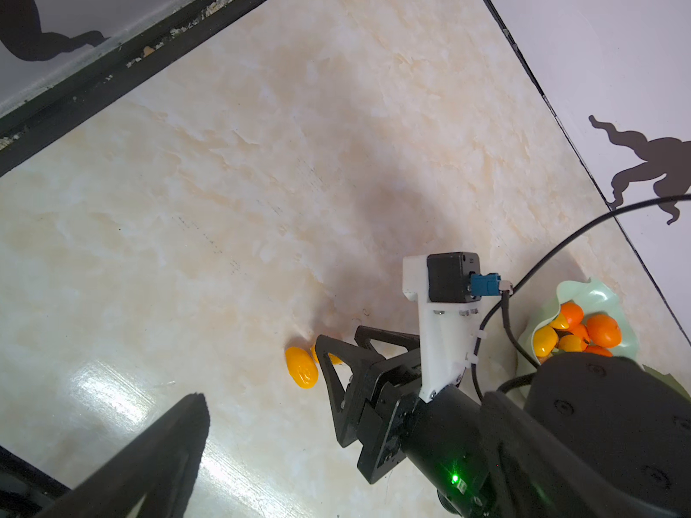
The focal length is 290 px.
Measured in 3D, the distance from point 181,347 to point 211,146 is 16.8cm.
Measured in 3D, the distance from point 131,320 to point 45,164 is 12.7cm.
Measured in 3D, the distance from point 204,296 to point 408,276 is 17.6cm.
Point 131,320 sits 23.2cm from the camera.
The photo places point 408,276 at a depth of 21.2cm.
Looking through the camera, point 181,347 is about 24.6cm away.
The camera is separated from point 211,146 by 26.2cm.
